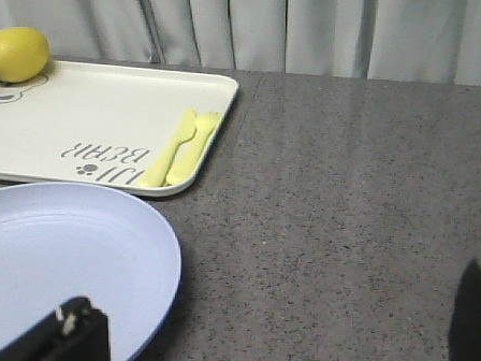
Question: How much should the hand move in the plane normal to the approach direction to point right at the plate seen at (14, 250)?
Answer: 0.199 m to the left, then 0.121 m down.

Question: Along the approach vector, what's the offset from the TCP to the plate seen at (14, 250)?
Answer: 0.268 m.

